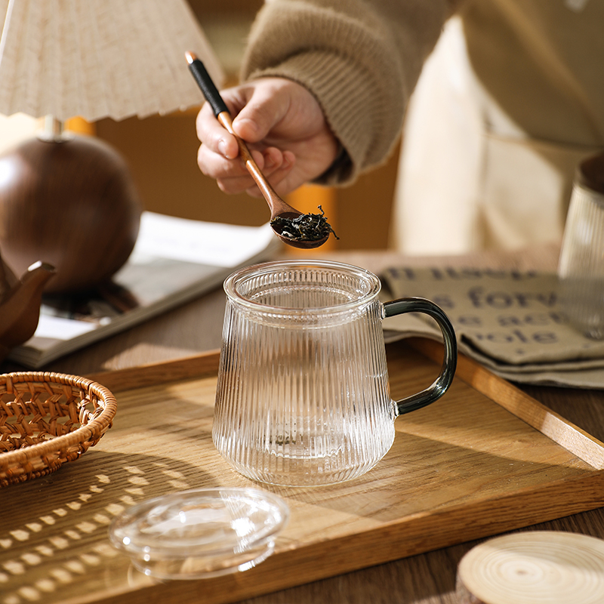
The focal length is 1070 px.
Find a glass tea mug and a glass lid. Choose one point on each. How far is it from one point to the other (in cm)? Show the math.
Glass tea mug: at (312, 371), depth ≈ 54.3 cm
Glass lid: at (199, 531), depth ≈ 49.6 cm
Offset across the image ≈ 8.8 cm
Depth offset = 54.3 - 49.6 = 4.7 cm
Distance = sqrt(offset across the image^2 + depth offset^2) = sqrt(8.8^2 + 4.7^2) = 10.0 cm
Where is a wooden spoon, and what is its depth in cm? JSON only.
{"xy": [247, 155], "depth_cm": 65.4}
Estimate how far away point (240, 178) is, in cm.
72.2
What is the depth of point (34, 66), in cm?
71.5
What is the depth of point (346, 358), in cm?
54.8
